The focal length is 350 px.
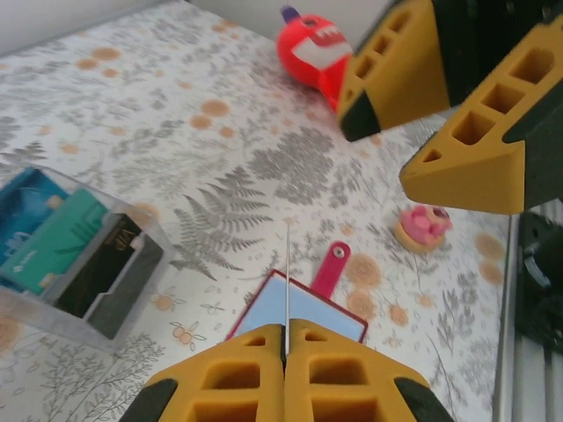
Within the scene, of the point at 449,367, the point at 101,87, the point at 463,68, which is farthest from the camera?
the point at 101,87

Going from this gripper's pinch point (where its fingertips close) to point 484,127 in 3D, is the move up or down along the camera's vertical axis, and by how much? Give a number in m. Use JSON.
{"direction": "up", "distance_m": 0.063}

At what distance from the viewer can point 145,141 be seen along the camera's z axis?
0.424 meters

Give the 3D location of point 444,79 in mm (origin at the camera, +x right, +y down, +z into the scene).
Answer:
(81, -64, 166)

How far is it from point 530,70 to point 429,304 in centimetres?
28.9

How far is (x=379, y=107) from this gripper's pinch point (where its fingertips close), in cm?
11.7

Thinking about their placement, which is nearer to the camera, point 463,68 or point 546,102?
point 546,102

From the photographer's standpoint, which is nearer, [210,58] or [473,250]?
[473,250]

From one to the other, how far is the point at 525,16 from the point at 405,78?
4.7 cm

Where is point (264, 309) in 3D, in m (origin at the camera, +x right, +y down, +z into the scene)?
(-0.012, 0.087, 0.307)

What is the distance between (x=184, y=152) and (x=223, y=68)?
0.218 m

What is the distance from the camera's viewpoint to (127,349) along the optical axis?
27.2cm

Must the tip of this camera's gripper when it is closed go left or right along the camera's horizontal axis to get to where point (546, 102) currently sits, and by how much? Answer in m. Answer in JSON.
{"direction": "right", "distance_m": 0.074}

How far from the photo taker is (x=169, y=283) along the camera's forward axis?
314 mm

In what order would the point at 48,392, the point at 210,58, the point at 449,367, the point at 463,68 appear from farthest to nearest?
the point at 210,58 > the point at 449,367 > the point at 48,392 > the point at 463,68

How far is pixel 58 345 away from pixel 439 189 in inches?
11.40

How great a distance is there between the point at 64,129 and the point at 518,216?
59.3 cm

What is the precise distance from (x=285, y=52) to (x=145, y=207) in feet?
1.068

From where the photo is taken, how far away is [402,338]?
0.322 meters

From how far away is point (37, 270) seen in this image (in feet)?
0.813

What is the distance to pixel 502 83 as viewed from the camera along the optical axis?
4.27 inches

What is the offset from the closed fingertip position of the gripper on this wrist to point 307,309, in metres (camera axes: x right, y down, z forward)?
(0.025, 0.054, 0.221)

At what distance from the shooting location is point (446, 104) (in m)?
0.176

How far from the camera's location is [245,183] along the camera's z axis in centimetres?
41.2

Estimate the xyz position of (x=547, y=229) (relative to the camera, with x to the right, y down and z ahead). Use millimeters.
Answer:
(353, 25, 449)

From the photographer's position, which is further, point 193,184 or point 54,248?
point 193,184

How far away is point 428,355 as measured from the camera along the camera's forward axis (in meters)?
0.316
